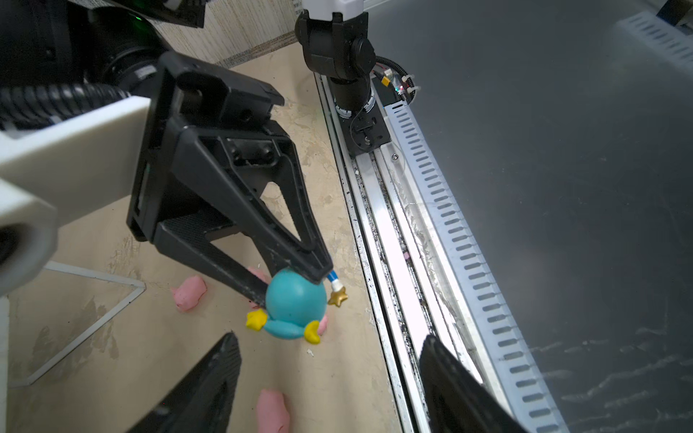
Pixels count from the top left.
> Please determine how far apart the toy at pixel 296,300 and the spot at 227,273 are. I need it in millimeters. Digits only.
42
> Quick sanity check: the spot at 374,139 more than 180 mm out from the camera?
yep
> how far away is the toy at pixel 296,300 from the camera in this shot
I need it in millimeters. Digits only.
104
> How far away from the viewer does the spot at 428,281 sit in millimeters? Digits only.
294
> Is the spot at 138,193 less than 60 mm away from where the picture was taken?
nope
